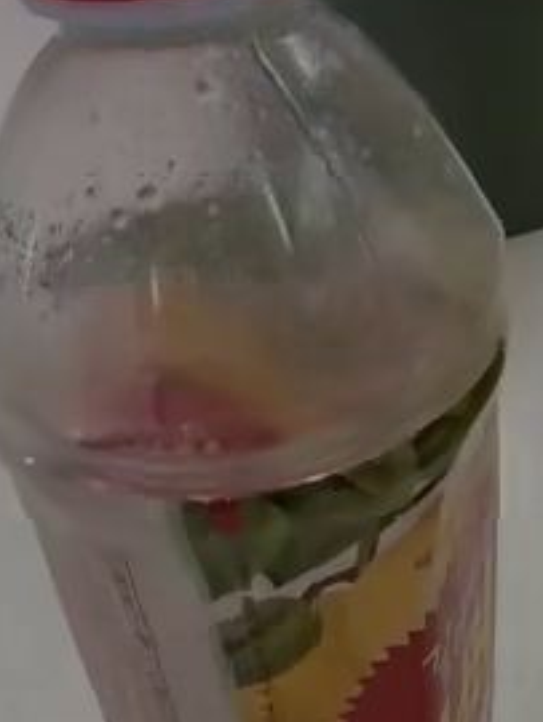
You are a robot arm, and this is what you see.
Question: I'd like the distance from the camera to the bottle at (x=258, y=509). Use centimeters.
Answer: 10.8 cm

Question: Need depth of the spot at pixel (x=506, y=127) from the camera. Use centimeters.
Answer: 35.8 cm

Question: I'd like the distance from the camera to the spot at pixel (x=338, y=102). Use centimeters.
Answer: 10.6 cm

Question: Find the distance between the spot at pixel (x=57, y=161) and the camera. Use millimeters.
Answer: 104 mm

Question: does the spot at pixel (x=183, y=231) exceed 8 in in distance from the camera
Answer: no

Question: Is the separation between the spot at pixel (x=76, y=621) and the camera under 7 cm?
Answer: no

